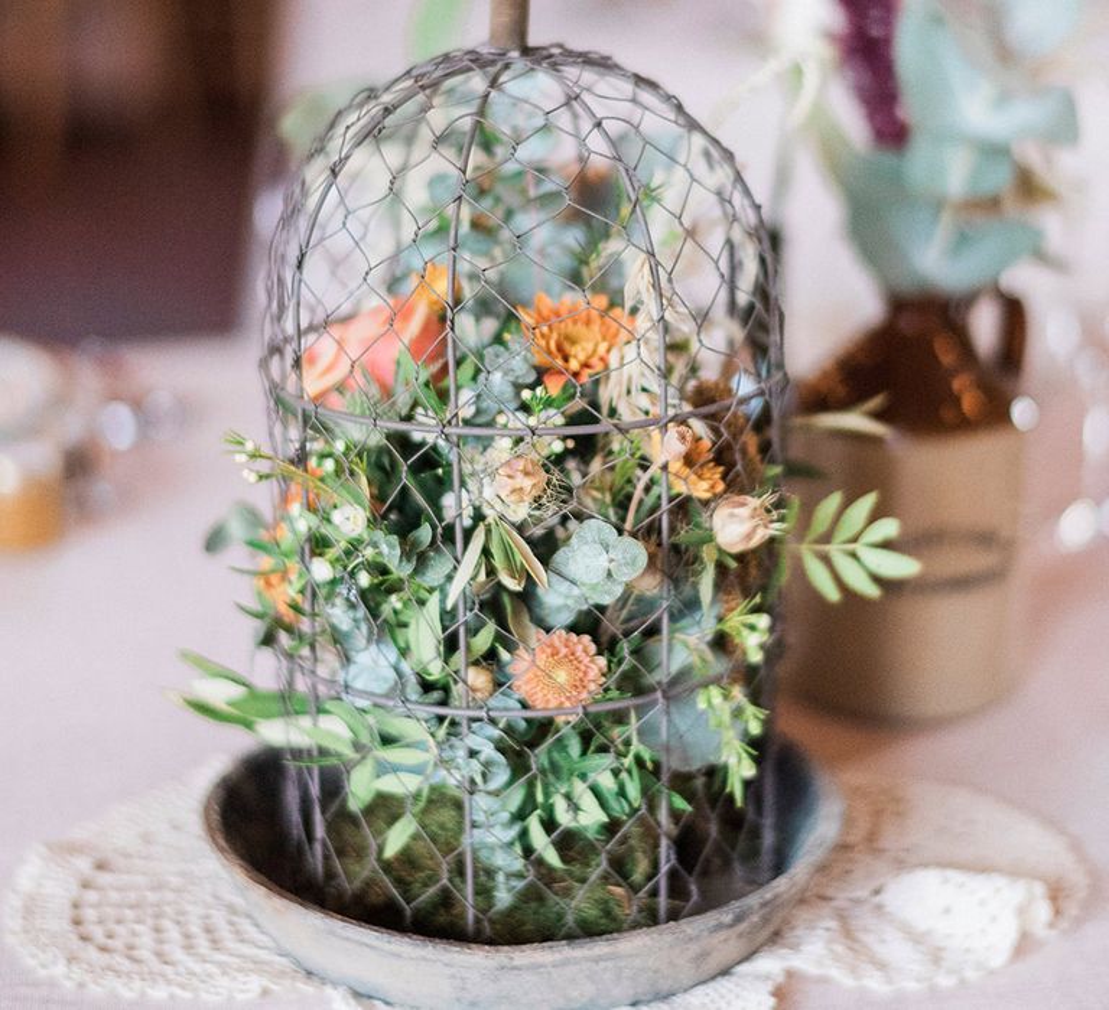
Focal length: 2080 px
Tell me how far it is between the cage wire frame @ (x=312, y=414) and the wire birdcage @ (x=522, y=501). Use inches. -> around 3.1 inches
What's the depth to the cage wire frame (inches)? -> around 26.2 inches
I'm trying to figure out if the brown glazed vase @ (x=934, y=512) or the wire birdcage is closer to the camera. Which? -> the wire birdcage
